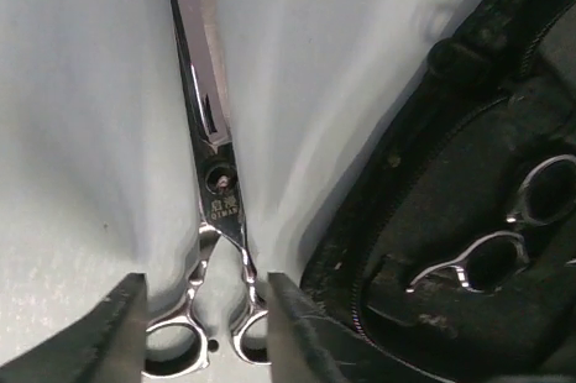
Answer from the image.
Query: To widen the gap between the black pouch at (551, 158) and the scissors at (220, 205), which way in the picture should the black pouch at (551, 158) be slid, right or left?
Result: Right
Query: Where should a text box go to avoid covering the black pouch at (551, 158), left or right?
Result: Left
